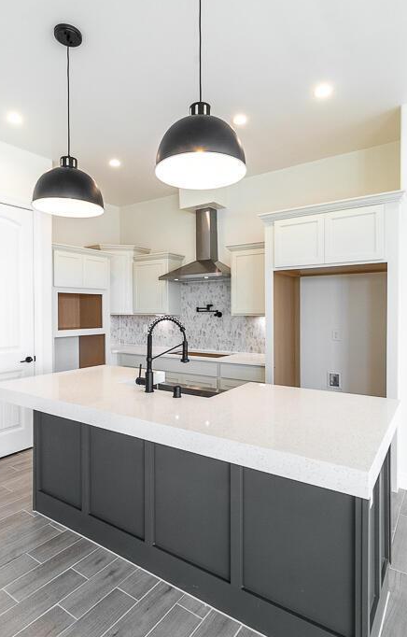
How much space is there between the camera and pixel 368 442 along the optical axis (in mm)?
1415

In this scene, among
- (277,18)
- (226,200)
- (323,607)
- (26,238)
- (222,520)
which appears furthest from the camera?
(226,200)

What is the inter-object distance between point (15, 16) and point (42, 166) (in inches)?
77.9

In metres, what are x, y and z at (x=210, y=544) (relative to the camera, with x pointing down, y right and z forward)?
(1.03, 0.03, 1.75)

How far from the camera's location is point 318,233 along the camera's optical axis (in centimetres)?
338

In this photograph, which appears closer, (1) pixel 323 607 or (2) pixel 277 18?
(1) pixel 323 607

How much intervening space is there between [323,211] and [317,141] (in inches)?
32.7

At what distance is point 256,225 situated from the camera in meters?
4.66

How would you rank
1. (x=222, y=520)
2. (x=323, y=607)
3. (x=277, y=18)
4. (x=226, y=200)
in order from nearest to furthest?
(x=323, y=607) < (x=222, y=520) < (x=277, y=18) < (x=226, y=200)

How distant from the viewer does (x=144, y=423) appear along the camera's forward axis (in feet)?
5.60

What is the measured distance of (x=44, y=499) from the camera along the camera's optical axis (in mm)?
2580

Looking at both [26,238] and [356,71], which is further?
[26,238]

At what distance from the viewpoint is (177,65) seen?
8.66 feet

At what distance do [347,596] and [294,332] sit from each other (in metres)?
2.94

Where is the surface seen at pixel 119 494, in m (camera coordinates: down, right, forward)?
(0.97, -0.47, 2.12)

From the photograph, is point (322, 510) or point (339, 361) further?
point (339, 361)

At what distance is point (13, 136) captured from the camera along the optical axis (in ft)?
11.9

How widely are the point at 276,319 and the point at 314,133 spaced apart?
1.68 meters

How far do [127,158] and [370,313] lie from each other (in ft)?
9.50

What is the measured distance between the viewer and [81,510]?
233cm

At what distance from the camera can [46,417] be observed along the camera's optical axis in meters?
2.57

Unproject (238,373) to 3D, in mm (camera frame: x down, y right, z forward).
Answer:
(584, 370, 4142)

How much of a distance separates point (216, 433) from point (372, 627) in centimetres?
99
